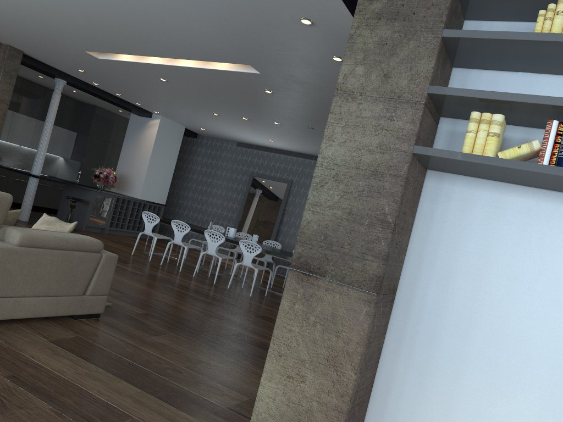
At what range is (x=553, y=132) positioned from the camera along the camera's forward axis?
2.24m

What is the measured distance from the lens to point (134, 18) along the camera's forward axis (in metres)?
5.32

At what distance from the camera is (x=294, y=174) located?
11.9m

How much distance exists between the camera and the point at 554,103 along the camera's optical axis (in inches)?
87.1

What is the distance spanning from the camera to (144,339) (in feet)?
13.4

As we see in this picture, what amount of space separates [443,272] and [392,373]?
0.64 metres

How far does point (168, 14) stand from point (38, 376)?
3639 mm

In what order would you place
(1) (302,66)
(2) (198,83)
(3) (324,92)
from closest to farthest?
(1) (302,66)
(3) (324,92)
(2) (198,83)

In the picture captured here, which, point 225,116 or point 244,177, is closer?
point 225,116

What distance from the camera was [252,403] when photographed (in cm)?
329

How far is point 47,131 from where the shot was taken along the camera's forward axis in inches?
379

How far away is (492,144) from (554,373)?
1.17 metres

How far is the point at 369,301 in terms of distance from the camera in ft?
8.08

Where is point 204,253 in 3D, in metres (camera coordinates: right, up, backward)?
(-1.27, -0.71, -8.10)

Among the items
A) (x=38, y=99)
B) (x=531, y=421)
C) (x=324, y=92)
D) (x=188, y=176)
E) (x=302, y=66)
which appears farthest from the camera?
(x=188, y=176)

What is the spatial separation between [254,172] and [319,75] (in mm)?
6860

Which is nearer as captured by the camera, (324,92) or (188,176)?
(324,92)

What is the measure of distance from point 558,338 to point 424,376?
27.7 inches

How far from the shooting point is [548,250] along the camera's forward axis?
2.50 metres

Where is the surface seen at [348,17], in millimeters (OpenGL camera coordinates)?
(548, 1585, -3999)

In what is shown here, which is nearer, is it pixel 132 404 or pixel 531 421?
pixel 531 421

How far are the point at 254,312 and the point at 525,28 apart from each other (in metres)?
4.69

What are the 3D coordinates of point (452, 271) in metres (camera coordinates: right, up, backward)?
(0.94, -0.34, -2.69)
